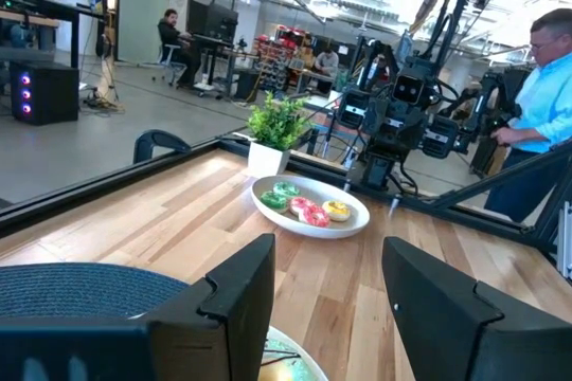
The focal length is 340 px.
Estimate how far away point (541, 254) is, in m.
0.696
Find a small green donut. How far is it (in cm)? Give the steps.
Location: (273, 200)
Endpoints: (261, 193), (287, 208)
Apparent size = sqrt((287 - 261)**2 + (208 - 193)**2) = 30 px
True size ~ 4.7 cm
Depth = focal length * true size / apparent size = 340 * 4.7 / 30 = 53.3 cm
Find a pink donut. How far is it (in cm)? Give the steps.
Location: (314, 216)
Endpoints: (303, 211), (329, 220)
Apparent size = sqrt((329 - 303)**2 + (220 - 211)**2) = 28 px
True size ~ 4.2 cm
Depth = focal length * true size / apparent size = 340 * 4.2 / 28 = 51.0 cm
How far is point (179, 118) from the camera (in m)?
4.384
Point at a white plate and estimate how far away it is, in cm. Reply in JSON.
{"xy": [318, 191], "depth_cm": 65.1}
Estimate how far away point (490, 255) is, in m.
0.621
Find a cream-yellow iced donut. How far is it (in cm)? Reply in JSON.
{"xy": [337, 210], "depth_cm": 57.6}
